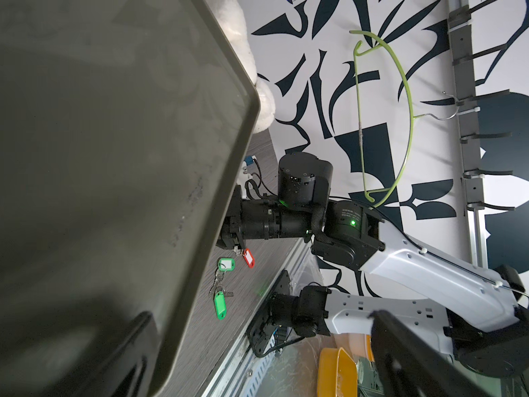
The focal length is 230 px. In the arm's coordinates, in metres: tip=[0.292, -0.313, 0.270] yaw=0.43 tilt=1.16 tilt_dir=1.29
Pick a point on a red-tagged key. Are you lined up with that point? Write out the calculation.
Red-tagged key: pixel (248, 256)
Where the gripper would land if lowered straight down: (194, 315)
Gap right in the image ≈ 0.328 m
Gap up in the image ≈ 0.048 m
Image right, in the arm's axes = (cos(yaw), sin(yaw)) = (cos(0.43), sin(0.43)) = (0.909, 0.417)
Image up, in the arm's axes = (-sin(yaw), cos(yaw)) = (-0.417, 0.909)
Move = gap right × image right + gap up × image up = 0.328 × (0.909, 0.417) + 0.048 × (-0.417, 0.909) = (0.278, 0.180) m
Goal = tip + move = (0.292, -0.313) + (0.278, 0.180) = (0.570, -0.133) m
Length of the move = √(0.278² + 0.180²) = 0.331 m
Lined up (within 0.02 m)? 0.331 ≥ 0.02, so no
